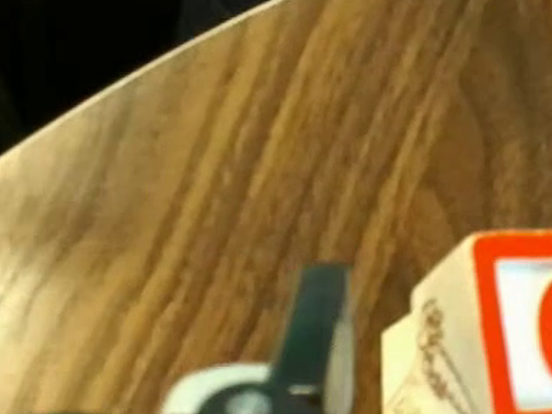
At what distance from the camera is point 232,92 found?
0.221 m

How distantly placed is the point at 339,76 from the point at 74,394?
8.5 centimetres

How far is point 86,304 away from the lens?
0.201 m

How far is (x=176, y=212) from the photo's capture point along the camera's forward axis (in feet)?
0.689

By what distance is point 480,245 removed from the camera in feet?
0.501

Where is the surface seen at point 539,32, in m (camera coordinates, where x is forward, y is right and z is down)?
(0.241, 0.062, -0.041)

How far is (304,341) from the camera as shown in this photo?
0.438ft

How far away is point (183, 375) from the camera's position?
199 mm

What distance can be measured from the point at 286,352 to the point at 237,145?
0.302 ft

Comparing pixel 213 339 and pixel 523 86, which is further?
pixel 523 86

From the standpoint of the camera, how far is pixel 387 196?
0.219m

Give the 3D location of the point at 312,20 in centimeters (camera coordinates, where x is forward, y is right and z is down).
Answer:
(23.1, 0.8, -4.1)

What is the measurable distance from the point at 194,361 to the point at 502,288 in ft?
0.231

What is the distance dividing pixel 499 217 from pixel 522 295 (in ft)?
0.237

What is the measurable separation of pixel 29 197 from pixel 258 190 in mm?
43

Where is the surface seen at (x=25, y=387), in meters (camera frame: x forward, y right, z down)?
(0.194, -0.043, 0.032)

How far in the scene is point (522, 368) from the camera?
5.79 inches

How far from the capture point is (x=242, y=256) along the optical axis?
0.687 feet

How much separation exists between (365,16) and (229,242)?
2.43 inches
